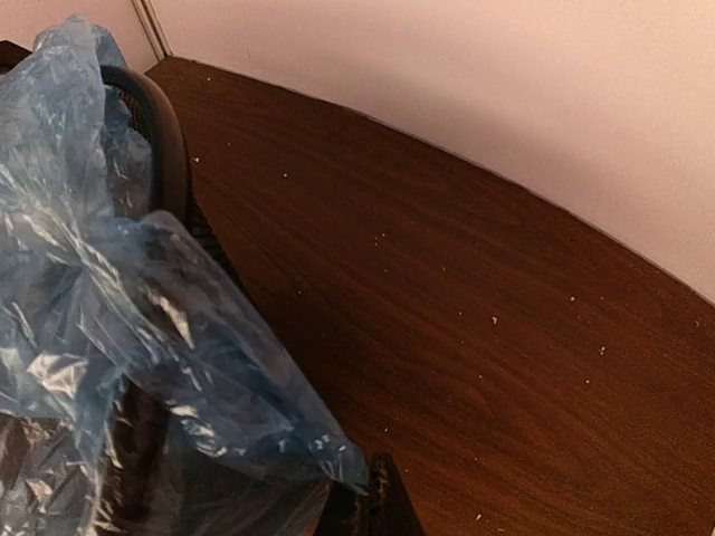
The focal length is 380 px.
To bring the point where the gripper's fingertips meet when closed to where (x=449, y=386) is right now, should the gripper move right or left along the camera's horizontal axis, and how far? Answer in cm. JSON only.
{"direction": "right", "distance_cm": 7.1}

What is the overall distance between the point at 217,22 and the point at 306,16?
214 millimetres

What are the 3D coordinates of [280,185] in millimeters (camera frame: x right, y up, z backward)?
(-94, 92, -422)

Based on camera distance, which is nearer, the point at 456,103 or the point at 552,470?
the point at 552,470

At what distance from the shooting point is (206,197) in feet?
1.391

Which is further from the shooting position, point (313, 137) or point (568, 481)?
point (313, 137)

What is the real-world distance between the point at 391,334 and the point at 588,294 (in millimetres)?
201

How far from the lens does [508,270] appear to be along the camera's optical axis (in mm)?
350

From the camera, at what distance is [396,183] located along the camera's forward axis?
412 mm

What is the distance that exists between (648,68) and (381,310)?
1.049ft

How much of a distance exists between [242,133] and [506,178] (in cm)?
34.6

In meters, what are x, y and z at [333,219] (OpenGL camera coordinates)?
(-0.031, 0.048, -0.393)

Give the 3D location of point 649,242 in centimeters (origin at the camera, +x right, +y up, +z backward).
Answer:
(31.7, 2.5, -33.7)

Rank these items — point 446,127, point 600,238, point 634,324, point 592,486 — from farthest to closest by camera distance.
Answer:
point 446,127
point 600,238
point 634,324
point 592,486

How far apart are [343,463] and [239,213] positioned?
14.43 inches

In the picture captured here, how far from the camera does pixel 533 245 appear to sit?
1.188 feet

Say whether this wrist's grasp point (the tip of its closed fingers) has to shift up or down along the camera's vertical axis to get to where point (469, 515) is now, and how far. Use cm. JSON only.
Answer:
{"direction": "down", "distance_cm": 14.3}

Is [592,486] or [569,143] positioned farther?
[569,143]

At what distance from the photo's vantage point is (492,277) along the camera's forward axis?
1.142ft

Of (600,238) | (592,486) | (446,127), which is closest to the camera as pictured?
(592,486)

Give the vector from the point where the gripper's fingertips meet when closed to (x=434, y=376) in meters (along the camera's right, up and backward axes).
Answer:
(0.058, -0.039, -0.215)

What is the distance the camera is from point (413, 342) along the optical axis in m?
0.323

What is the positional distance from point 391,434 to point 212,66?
2.161 feet

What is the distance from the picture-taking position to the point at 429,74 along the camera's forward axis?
374 millimetres

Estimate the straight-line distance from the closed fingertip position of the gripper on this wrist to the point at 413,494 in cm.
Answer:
21.4

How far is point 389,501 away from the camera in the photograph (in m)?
0.068

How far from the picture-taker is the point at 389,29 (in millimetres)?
356
